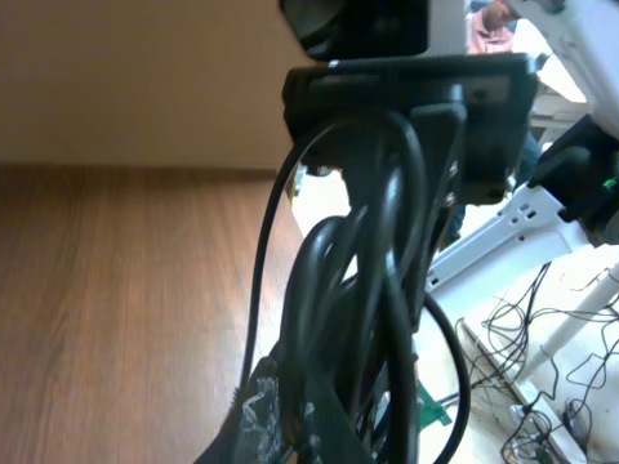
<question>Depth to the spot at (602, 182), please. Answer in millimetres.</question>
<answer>338 mm.</answer>
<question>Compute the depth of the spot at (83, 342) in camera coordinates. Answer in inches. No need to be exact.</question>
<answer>21 in.</answer>
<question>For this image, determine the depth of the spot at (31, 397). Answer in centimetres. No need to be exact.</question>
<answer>46 cm.</answer>
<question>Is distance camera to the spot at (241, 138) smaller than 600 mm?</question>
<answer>No.</answer>
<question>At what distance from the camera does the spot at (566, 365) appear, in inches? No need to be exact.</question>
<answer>62 in.</answer>
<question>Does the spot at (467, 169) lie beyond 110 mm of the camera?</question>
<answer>Yes.</answer>
